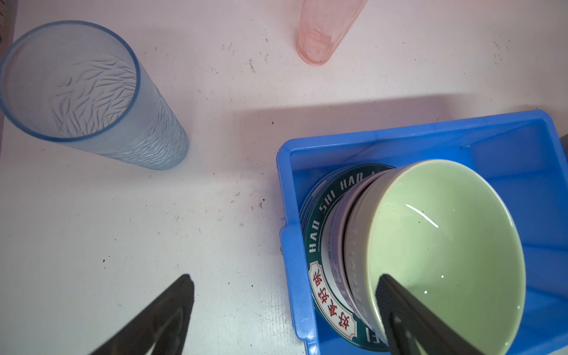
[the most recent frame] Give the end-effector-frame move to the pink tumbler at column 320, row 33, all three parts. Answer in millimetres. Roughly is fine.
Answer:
50 right, 126 up and 251 forward
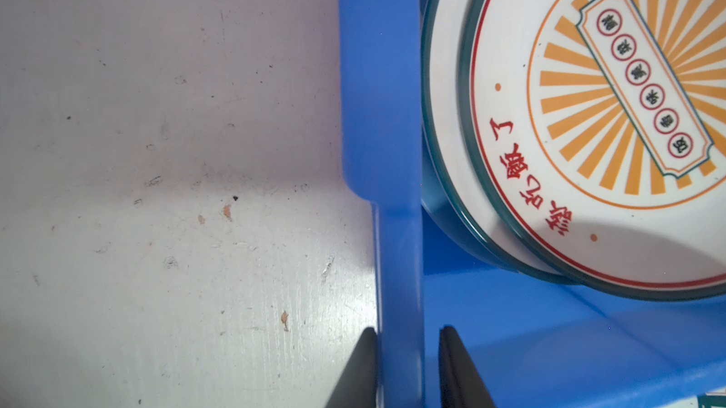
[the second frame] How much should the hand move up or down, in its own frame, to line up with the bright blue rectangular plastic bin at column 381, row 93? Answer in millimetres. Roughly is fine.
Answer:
70 up
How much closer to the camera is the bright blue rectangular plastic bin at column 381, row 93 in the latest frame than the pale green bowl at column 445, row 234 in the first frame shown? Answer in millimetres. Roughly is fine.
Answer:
129
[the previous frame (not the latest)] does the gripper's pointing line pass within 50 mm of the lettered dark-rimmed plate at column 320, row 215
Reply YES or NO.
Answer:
NO
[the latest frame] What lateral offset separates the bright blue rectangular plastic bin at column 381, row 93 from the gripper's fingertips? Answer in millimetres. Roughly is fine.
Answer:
6 left
